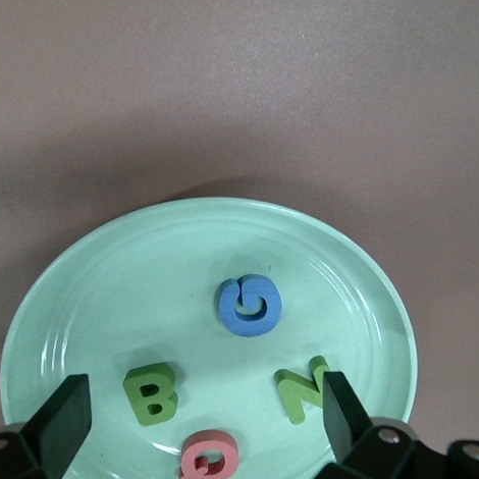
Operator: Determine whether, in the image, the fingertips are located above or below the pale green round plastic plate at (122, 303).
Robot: Below
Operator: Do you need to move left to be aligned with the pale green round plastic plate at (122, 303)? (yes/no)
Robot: Yes
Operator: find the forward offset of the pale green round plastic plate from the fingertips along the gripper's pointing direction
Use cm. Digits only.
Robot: 3.4
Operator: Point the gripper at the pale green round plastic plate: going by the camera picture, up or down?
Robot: up
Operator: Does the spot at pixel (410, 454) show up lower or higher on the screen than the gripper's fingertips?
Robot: Lower
